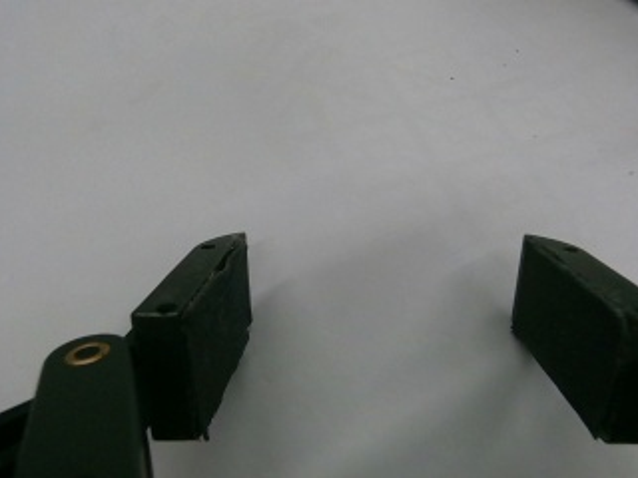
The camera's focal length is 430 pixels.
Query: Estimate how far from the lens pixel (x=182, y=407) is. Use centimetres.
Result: 7.4 cm
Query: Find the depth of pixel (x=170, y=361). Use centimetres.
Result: 7.2 cm
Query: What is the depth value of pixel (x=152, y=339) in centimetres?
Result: 7.2 cm
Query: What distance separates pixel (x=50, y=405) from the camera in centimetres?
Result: 5.8 cm
